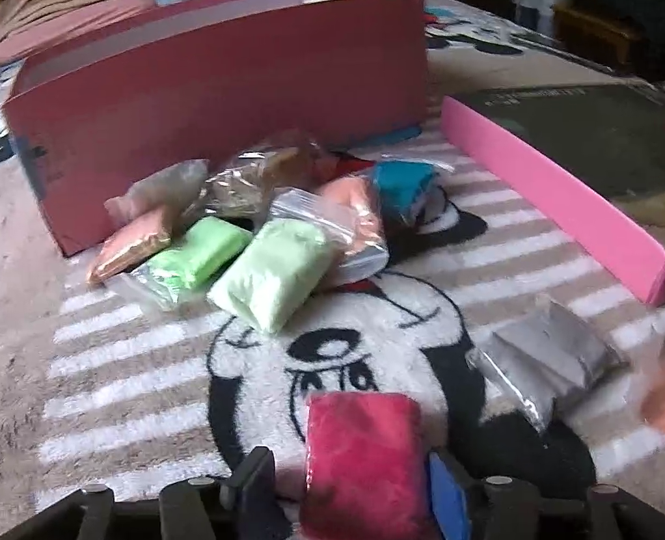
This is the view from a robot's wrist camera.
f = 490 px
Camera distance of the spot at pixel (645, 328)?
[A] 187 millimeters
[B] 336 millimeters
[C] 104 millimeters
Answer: [A]
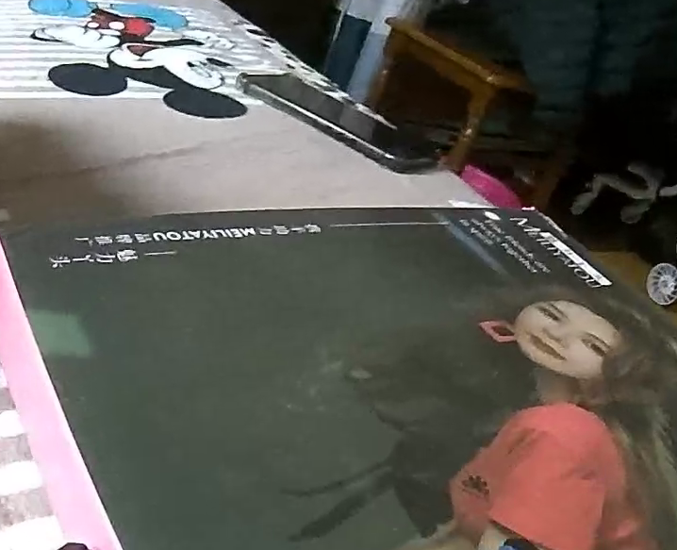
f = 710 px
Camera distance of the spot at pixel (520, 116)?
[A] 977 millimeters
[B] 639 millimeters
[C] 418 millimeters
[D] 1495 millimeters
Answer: [D]
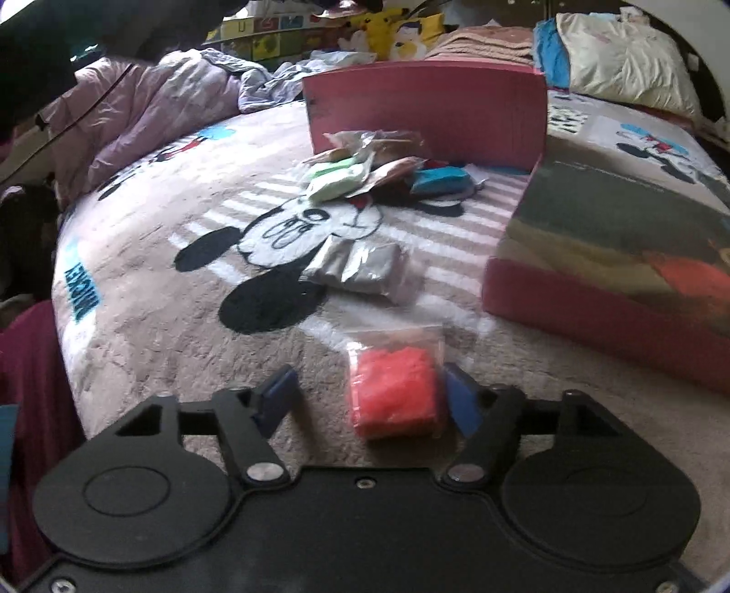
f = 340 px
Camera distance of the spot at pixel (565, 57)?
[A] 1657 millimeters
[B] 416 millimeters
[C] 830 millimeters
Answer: [C]
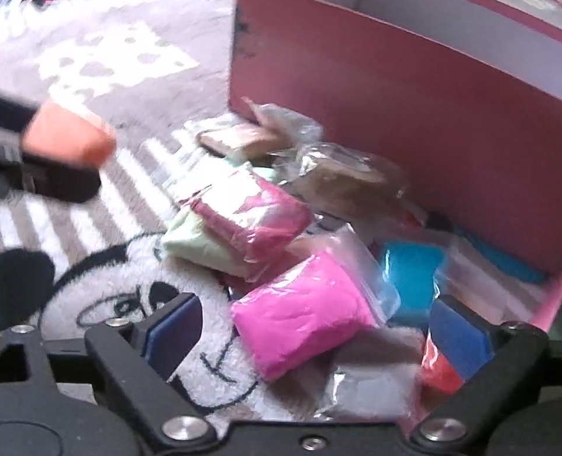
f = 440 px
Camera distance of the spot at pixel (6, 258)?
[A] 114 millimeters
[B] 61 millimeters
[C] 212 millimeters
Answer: [C]
